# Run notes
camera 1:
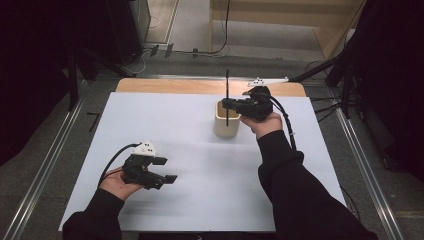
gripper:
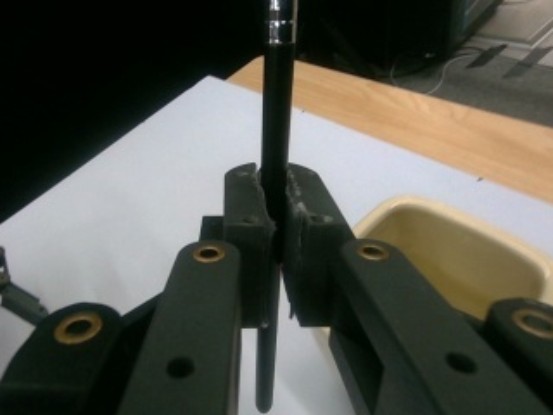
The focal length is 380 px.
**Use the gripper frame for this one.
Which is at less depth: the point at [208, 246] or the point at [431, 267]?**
the point at [208, 246]

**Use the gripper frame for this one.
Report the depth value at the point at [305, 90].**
50 cm

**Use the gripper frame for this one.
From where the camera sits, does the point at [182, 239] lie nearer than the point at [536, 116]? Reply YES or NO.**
YES

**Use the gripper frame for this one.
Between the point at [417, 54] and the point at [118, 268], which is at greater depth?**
the point at [417, 54]

